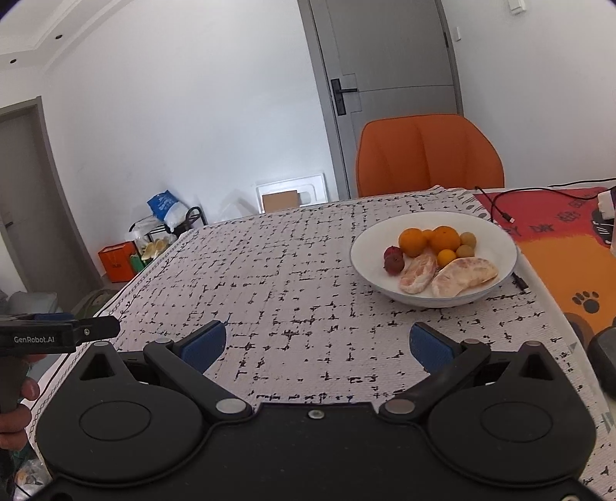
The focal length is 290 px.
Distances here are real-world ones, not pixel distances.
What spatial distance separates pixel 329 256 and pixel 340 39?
1.61 metres

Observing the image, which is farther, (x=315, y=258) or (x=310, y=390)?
(x=315, y=258)

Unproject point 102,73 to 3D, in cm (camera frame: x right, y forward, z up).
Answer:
(-173.9, 147.3, 147.1)

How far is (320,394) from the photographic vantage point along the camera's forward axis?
221 millimetres

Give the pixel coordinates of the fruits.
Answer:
[431, 250]

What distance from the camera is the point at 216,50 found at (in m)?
1.45

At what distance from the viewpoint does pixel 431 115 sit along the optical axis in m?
0.81

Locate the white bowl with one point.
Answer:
(496, 238)

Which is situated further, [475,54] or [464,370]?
[475,54]

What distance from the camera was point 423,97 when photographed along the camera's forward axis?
1.49 m

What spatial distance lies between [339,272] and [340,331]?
0.11m

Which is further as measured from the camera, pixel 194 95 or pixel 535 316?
pixel 194 95

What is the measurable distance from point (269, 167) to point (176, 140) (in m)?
0.73

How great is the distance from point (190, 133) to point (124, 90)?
74.8 cm

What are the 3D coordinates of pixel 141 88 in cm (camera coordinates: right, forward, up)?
(-129.5, 156.6, 123.1)

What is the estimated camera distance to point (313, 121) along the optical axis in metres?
1.65

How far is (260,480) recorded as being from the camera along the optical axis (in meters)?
0.04

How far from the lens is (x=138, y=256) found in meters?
2.06

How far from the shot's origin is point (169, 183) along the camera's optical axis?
1.94 meters
